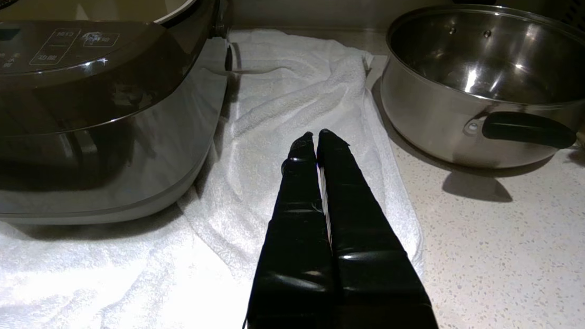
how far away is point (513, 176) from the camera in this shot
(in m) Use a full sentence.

Point (513, 176) lies at roughly 0.412 metres from the camera.

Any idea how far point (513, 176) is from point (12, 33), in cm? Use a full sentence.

The actual distance between point (513, 176) and point (12, 33) is close to 51.4 centimetres.

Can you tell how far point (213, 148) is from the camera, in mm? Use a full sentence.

The z-distance from the camera to point (213, 148) is 421 millimetres.

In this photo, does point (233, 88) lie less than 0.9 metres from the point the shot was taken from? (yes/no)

yes

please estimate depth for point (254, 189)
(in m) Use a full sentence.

Point (254, 189) has a depth from the camera of 0.385 metres.

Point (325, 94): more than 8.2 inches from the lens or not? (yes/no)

yes

